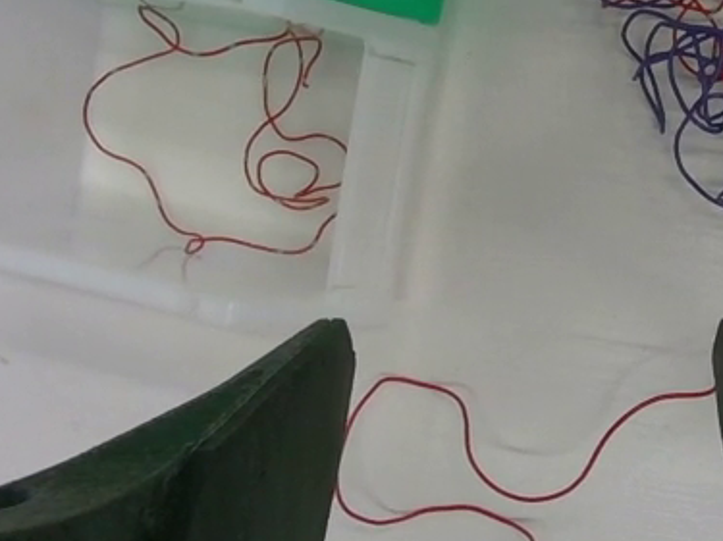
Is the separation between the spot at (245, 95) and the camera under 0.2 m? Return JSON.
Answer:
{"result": false}
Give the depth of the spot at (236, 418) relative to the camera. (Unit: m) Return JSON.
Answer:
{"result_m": 0.103}
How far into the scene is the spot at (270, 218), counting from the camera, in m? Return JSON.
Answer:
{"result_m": 0.386}
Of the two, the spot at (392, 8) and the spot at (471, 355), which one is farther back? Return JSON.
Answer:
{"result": "spot at (471, 355)"}
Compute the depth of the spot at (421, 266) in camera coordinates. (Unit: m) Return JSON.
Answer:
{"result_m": 0.364}
